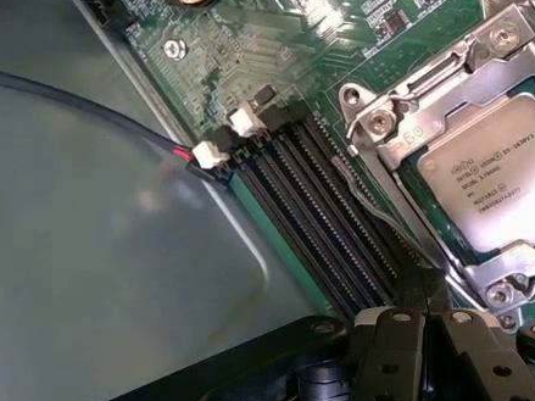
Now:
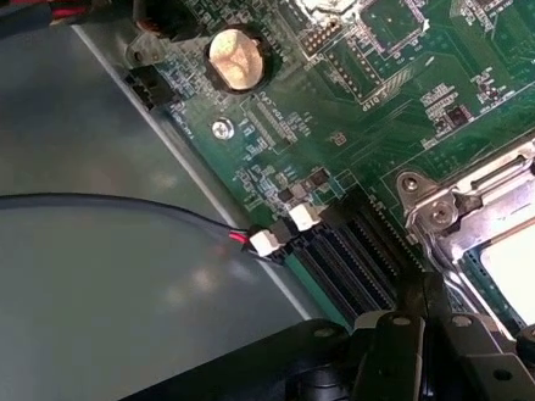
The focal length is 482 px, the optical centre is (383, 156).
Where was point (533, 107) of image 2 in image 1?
[467, 10]
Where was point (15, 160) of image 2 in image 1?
out of view
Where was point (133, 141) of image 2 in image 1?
[83, 52]
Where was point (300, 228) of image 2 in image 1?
[240, 134]
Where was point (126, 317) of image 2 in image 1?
[50, 194]
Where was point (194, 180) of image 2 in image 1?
[144, 100]
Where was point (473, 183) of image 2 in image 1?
[409, 86]
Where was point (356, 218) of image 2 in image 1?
[299, 132]
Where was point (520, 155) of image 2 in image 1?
[454, 53]
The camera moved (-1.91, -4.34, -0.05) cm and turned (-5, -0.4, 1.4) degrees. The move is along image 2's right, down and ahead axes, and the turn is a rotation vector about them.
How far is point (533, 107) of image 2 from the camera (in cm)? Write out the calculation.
Same point in image 1: (467, 10)
Lens distortion: small
With the camera's turn undone = (467, 10) rotated by (5, 0.4, -1.4) degrees = (469, -40)
Shift in y = -40 - 107 = -147 px
Pixels from centre = -40 - 156 = -196 px
Depth = (focal length · move down - pixels from centre · move ahead) / shift = (482 · (-4.34) - (-196) · (-0.05)) / (-147) = (-2091.88 - 9.8) / (-147) = -2101.68 / (-147) = 14.3 cm
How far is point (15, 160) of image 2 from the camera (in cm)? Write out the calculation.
Same point in image 1: out of view, so can't triangulate
Depth ≈ 12.9 cm
